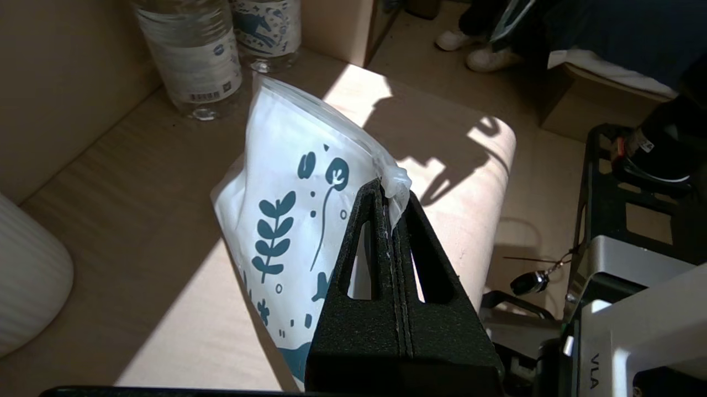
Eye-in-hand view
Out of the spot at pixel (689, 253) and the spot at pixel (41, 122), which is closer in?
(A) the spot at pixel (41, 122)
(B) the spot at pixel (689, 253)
A
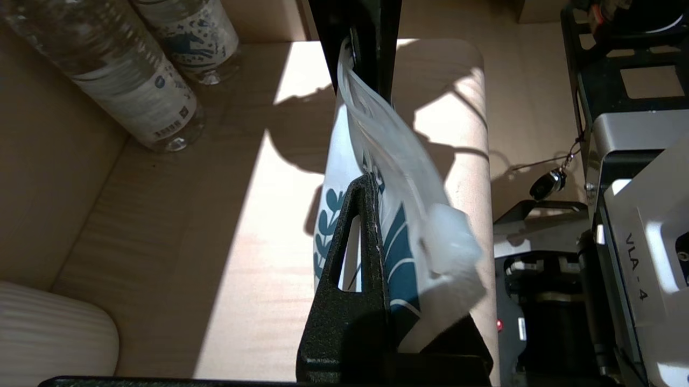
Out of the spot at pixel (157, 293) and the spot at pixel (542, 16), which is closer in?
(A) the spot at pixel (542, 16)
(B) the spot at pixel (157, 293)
B
